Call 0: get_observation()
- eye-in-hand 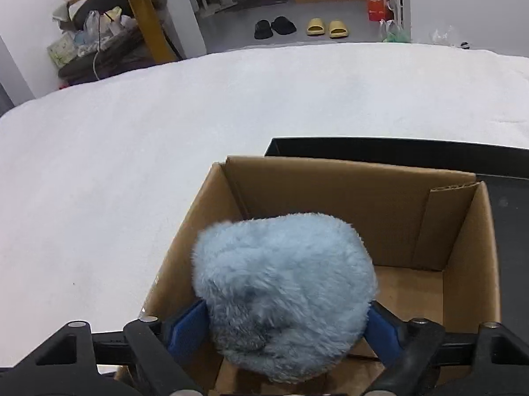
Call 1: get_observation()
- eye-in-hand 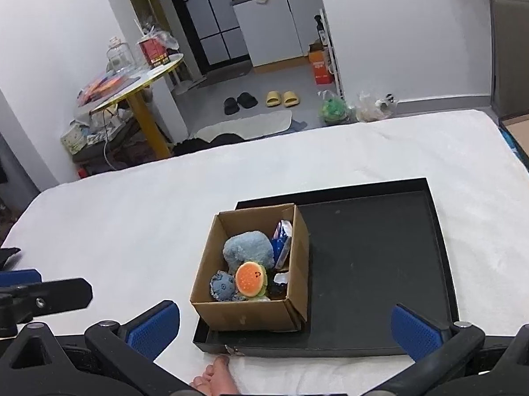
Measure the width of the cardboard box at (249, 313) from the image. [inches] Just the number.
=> 6.9
